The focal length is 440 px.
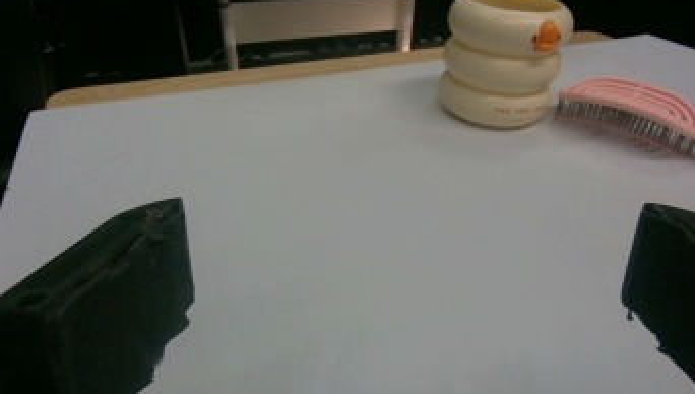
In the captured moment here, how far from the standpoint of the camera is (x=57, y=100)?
469 millimetres

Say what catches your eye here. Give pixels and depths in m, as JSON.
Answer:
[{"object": "cream ribbed cup", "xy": [504, 55], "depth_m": 0.351}, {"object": "pink hairbrush", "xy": [669, 124], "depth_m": 0.348}]

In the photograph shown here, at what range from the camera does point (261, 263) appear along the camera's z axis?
0.828 ft

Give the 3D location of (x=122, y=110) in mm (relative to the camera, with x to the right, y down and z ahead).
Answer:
(-200, -77, 402)

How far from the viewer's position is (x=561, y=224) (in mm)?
285

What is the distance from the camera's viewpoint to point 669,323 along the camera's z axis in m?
0.077

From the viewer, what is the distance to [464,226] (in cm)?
28.2

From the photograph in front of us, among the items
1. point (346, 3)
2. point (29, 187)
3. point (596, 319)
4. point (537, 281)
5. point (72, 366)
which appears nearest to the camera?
point (72, 366)

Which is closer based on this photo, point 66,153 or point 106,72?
point 66,153

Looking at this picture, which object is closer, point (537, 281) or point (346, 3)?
point (537, 281)

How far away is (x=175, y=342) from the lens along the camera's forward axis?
0.687 feet

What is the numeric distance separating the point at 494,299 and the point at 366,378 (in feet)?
0.274

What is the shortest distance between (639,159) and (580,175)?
69 mm

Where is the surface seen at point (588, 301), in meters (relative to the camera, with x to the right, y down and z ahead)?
(0.131, 0.057, 0.233)

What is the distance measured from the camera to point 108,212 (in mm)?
286

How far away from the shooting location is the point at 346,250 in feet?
0.858

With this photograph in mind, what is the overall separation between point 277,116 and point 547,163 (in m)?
0.232

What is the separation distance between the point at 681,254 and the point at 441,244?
0.195 metres
